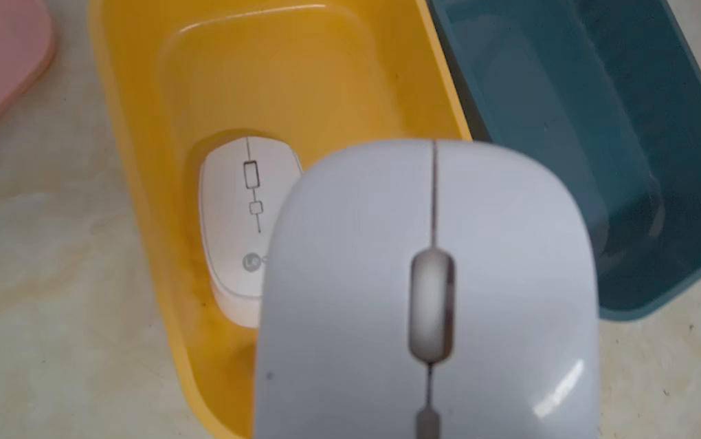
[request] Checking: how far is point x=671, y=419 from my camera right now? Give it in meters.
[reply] 0.310 meters.
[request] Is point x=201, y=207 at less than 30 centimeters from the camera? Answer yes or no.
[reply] Yes.
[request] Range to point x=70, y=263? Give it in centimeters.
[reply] 25.9 centimeters.
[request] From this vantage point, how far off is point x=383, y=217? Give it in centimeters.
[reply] 7.1 centimeters.
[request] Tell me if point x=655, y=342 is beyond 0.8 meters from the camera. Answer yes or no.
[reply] No.
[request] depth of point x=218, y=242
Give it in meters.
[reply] 0.246 meters.
